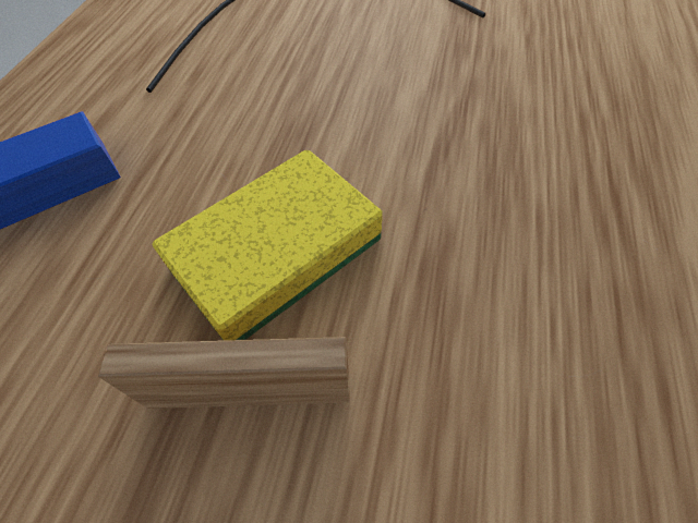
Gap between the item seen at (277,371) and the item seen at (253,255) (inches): 0.6
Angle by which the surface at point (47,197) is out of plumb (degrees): 0
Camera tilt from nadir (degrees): 33
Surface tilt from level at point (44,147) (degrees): 0
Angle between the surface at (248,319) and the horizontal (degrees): 90
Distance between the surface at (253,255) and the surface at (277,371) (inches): 3.1
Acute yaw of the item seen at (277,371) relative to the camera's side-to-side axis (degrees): 1
